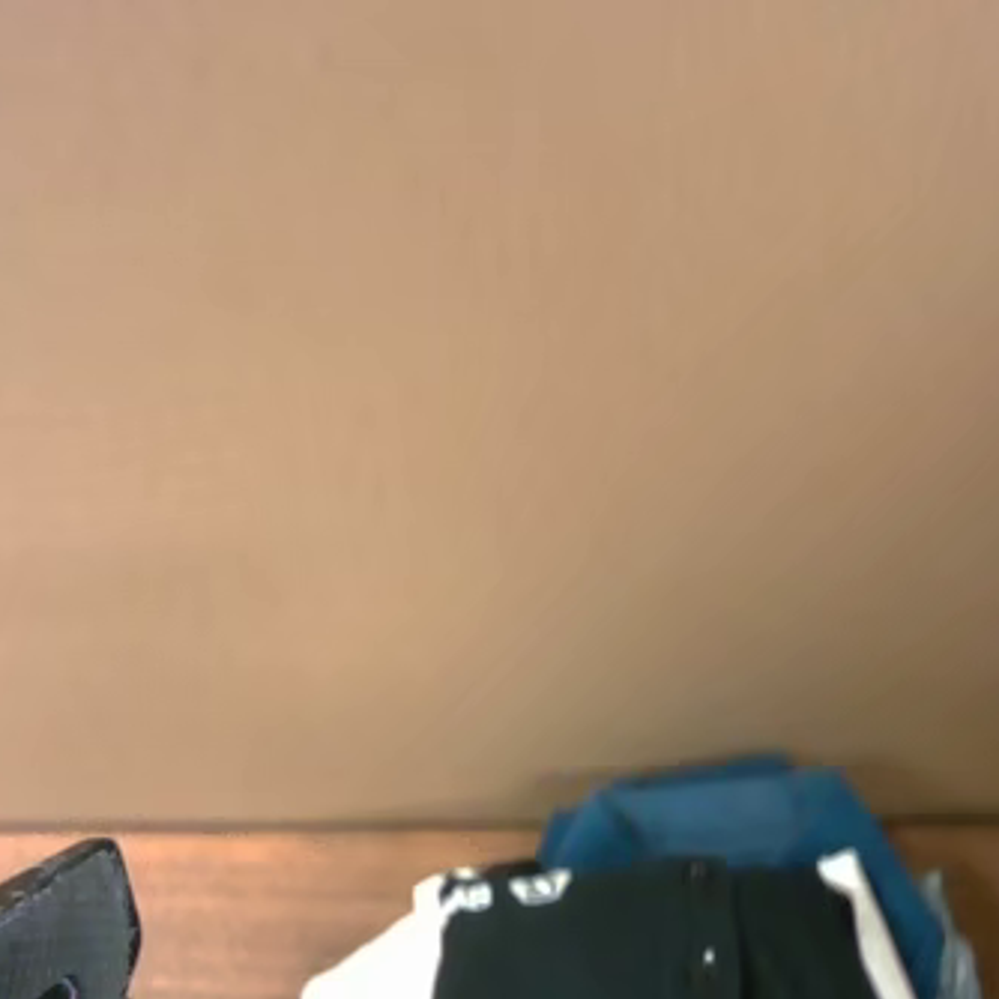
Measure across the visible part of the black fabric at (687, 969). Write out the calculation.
True size ≈ 15.6 cm
Endpoints: (441, 969), (862, 969)
Size in pixels = 862 - 441 = 421 px
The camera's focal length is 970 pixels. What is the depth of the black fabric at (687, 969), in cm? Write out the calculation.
Distance = focal length × true size / size in pixels = 970 × 15.6 / 421 = 35.9 cm
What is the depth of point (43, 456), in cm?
35.9
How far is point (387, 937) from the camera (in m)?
0.402
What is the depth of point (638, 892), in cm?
36.4
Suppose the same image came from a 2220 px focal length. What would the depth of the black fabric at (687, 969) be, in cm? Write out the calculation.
Distance = focal length × true size / size in pixels = 2220 × 15.6 / 421 = 82.3 cm
